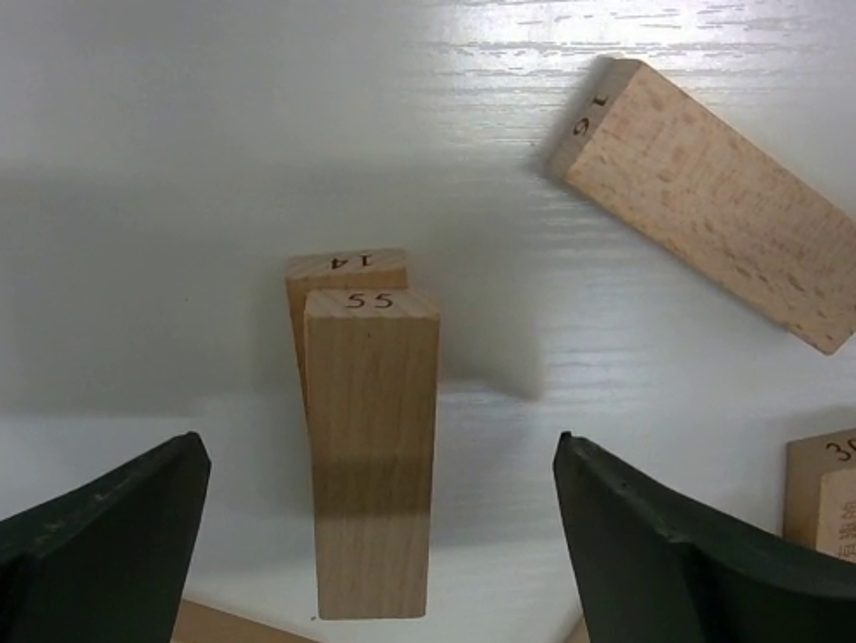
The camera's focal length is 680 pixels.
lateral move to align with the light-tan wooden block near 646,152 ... 2 inches right
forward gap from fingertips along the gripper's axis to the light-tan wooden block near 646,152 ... 1 inch
